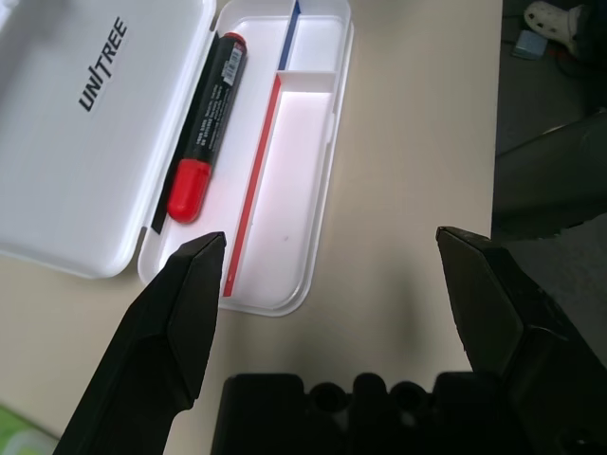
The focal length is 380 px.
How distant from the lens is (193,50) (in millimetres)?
231

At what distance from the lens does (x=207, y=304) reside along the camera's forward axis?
0.333 ft

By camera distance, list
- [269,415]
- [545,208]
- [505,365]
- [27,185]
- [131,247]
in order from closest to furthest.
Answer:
1. [269,415]
2. [505,365]
3. [27,185]
4. [131,247]
5. [545,208]

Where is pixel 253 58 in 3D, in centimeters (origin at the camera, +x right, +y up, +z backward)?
(-3.2, 10.9, -24.1)

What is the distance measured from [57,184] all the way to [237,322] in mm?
101

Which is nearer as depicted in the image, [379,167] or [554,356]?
[554,356]

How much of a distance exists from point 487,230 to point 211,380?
0.151m

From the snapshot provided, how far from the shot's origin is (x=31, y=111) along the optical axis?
0.152 m

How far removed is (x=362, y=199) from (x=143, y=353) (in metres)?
0.145

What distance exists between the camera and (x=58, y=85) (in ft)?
0.532

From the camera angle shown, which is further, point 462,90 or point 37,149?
point 462,90

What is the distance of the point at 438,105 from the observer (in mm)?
211

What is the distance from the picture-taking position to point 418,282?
0.585 ft

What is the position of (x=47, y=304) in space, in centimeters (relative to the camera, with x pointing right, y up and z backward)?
(-13.6, -4.2, -19.8)

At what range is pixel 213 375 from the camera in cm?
17.5

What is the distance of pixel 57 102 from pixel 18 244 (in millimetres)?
63

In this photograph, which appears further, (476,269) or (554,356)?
(476,269)

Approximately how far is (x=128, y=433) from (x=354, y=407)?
0.041m

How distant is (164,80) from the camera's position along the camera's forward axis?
0.214m

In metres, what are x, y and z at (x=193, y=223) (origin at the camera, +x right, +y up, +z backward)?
(-0.059, 0.002, -0.202)

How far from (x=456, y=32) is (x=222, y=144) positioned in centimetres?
15.8

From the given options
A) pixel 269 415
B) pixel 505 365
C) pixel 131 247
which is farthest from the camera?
pixel 131 247

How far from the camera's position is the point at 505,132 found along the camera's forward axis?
3.323ft
